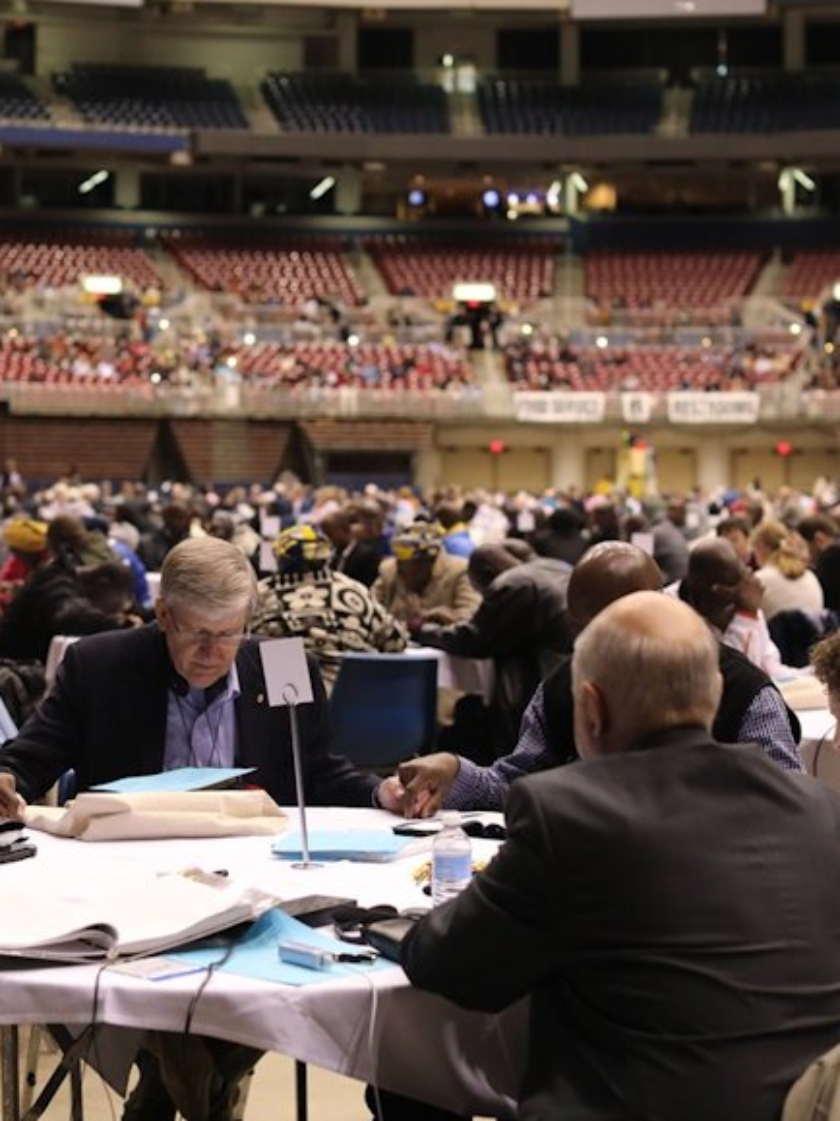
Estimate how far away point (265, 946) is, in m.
3.346
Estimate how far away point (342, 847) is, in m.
4.199
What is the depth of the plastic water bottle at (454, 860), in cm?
360.0
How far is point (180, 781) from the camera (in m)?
4.430
